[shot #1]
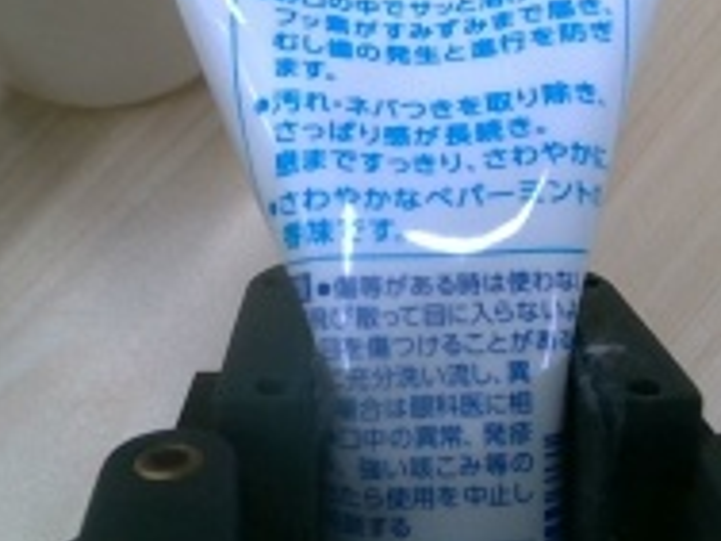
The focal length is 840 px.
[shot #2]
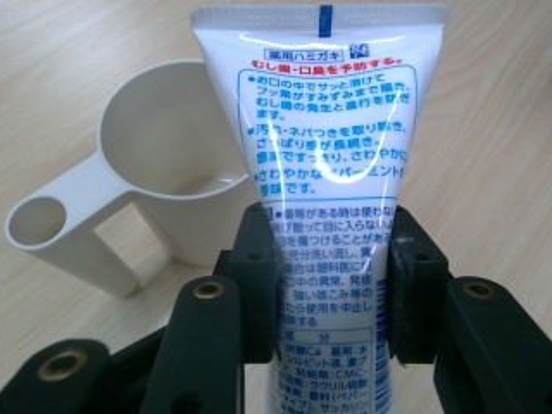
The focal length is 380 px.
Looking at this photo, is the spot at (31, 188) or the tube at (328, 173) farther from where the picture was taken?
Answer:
the spot at (31, 188)
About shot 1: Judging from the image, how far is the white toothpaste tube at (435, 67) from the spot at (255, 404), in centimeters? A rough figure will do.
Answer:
4 cm
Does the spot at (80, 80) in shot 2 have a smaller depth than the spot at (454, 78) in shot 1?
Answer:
no
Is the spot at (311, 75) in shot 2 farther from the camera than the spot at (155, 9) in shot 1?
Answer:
no
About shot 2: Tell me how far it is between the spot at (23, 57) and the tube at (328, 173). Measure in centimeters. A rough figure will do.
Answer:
32 cm
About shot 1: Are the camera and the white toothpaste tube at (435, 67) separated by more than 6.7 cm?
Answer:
yes
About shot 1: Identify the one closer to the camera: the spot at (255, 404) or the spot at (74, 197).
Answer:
the spot at (255, 404)
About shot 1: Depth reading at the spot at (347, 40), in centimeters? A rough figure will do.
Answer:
9 cm
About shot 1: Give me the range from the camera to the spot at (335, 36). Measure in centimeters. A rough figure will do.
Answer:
9 cm
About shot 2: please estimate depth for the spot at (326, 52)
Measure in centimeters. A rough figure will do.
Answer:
9 cm
